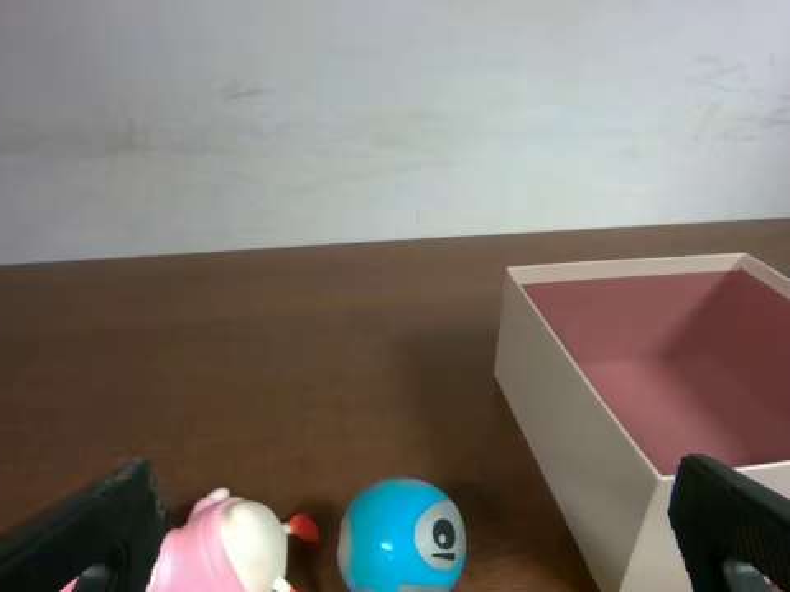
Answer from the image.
How far to the left or right of where the gripper is pointing is the pink duck toy at x=221, y=556? Give it in mm.
Answer:
Left by 85mm.
What advance is still needed to bring the fingertips level with the pink duck toy at x=221, y=556? Give it in mm.
Answer:
83mm.
How far must the arm move sideways so the gripper is aligned with the blue ball at x=400, y=543? Give it in mm.
Answer:
Left by 9mm.
What distance separates the blue ball at x=400, y=543 from the camera? Give it in mm.
Answer:
224mm.
Looking at this wrist-camera photo, should the end effector go up or down to be pointed right at the blue ball at x=400, y=543?
Answer:
Down.
